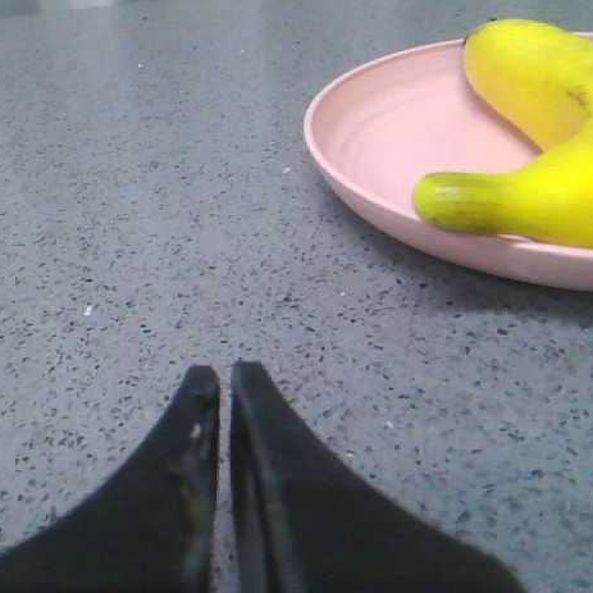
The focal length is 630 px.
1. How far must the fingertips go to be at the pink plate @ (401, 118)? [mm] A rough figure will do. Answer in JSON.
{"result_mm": 234}
